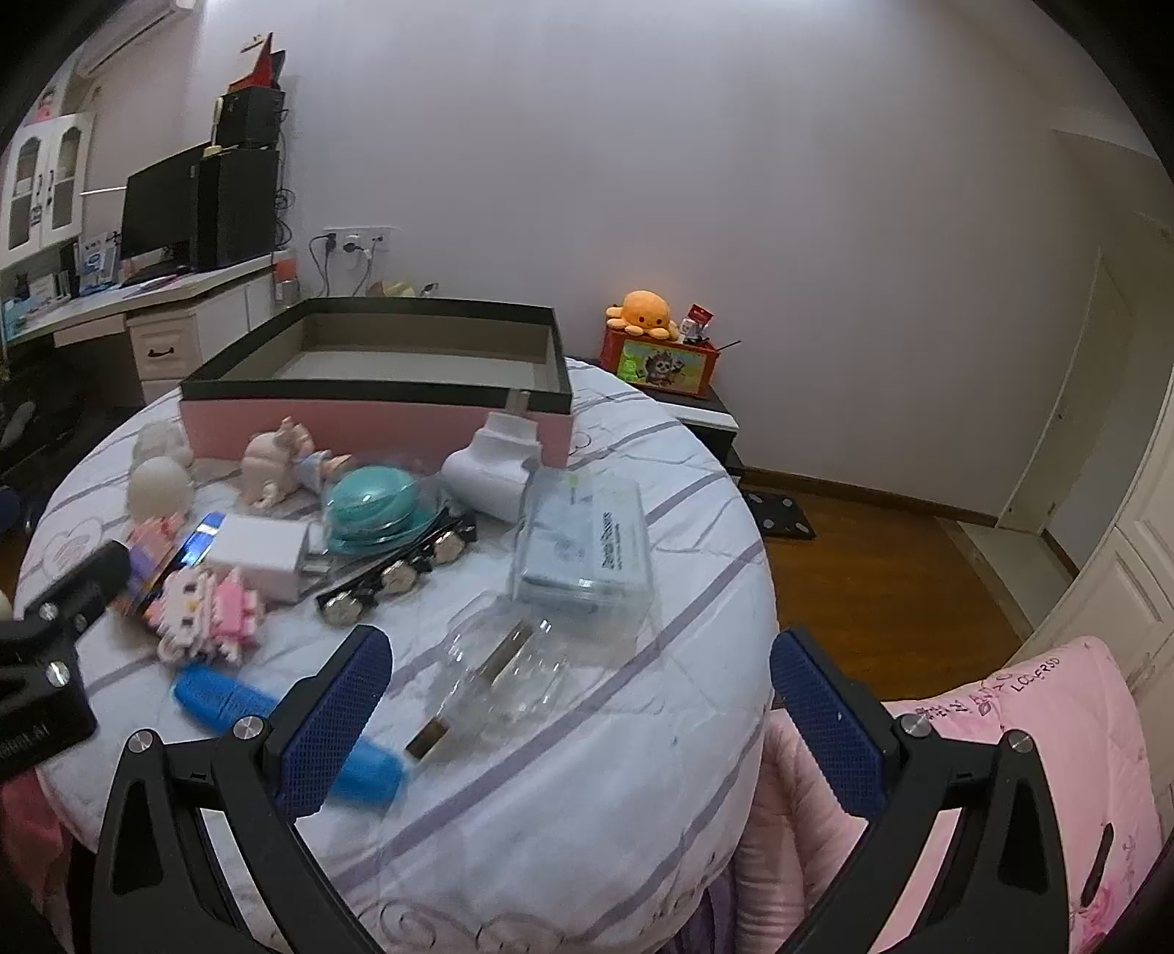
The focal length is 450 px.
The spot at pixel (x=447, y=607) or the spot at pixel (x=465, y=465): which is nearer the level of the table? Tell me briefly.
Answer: It's the spot at pixel (x=447, y=607).
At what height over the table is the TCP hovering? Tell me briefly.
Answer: I'd estimate 5.6 centimetres.
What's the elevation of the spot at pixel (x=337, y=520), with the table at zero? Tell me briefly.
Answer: Its height is 1.6 centimetres.
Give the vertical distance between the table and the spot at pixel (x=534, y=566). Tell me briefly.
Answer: Its height is 2.1 centimetres.
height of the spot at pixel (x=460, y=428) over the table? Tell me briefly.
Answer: It's 3.0 centimetres up.
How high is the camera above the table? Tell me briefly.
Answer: It's 16.1 centimetres up.
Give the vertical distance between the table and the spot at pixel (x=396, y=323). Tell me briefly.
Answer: It's 2.9 centimetres up.
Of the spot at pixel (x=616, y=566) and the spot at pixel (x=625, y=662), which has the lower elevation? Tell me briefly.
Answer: It's the spot at pixel (x=625, y=662).
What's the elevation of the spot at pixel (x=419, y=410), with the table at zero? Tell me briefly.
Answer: Its height is 4.1 centimetres.
